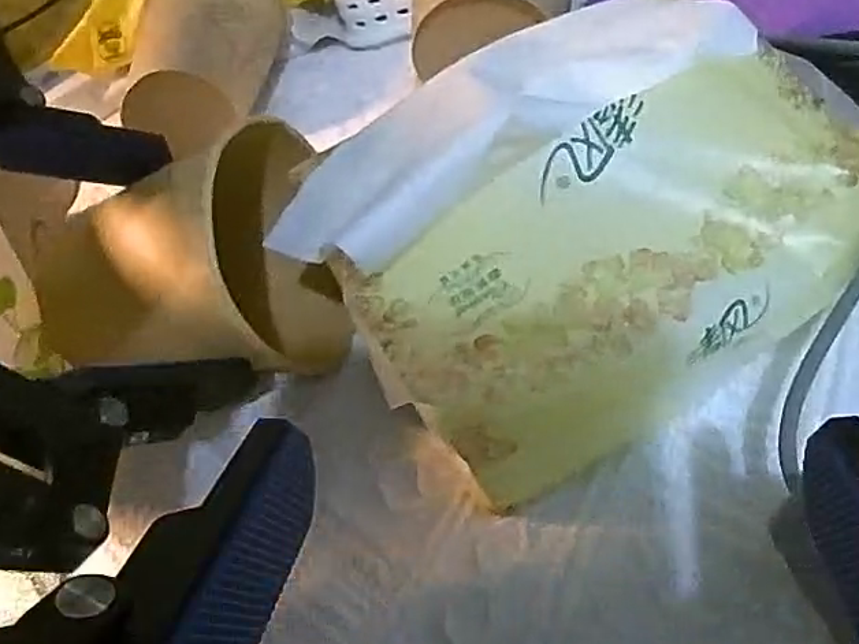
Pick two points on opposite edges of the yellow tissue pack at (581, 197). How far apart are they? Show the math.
Physical span: about 9.2 cm
Edge pixels: (483, 52), (707, 383)
Span in pixels = sqrt((707 - 483)^2 + (383 - 52)^2) = 400 px
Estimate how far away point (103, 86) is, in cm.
38.7
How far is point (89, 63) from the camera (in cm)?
36.4
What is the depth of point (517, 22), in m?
0.275
